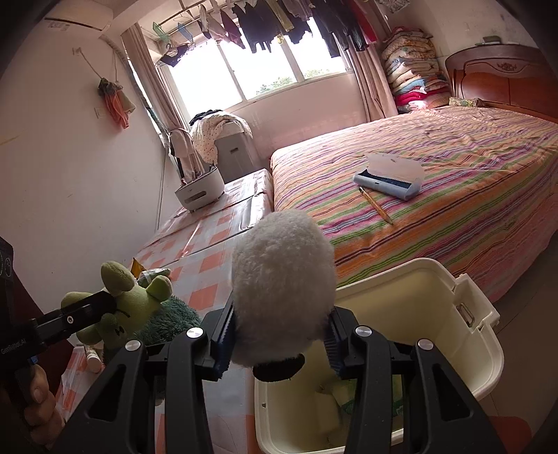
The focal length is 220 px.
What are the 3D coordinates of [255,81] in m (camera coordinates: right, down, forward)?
(-0.298, -1.972, 2.182)

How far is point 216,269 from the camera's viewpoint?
1.272 ft

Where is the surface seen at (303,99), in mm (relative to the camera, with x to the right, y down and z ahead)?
(307, -1745, 2306)

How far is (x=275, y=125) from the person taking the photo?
245.6 cm

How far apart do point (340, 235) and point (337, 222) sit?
38 mm

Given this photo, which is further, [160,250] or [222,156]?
[222,156]

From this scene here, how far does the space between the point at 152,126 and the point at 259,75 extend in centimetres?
159.1

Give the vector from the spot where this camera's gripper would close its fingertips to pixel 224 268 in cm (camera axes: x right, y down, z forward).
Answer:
(-9.9, 1.8, 24.8)

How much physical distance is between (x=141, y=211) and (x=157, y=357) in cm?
128.1

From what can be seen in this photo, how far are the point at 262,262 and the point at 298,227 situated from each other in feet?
0.084

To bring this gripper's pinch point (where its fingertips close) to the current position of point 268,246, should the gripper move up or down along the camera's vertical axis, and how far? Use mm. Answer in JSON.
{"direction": "up", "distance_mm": 33}

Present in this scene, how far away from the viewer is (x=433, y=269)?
0.191m

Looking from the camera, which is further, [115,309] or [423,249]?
[423,249]

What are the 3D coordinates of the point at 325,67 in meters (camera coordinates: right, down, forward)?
(0.615, -2.223, 2.116)

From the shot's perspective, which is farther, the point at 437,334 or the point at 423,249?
the point at 423,249

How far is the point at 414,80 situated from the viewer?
147.1 cm

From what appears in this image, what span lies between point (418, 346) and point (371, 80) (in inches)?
115.92

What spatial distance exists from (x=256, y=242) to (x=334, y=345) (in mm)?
60

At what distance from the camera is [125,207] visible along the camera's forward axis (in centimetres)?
94.2

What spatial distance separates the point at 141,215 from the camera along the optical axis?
106.3cm

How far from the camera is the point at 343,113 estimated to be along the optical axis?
238.8 centimetres

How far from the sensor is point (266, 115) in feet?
7.821

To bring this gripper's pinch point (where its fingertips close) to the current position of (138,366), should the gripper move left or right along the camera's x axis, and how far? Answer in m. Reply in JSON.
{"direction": "left", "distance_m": 0.050}

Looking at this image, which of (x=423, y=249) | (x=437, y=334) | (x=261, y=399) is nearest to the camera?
(x=261, y=399)

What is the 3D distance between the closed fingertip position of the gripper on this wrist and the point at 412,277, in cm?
17.0

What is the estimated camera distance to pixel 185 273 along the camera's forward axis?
16.61 inches

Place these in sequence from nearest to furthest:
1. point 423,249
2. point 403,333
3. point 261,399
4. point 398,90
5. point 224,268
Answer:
point 261,399 → point 403,333 → point 423,249 → point 224,268 → point 398,90
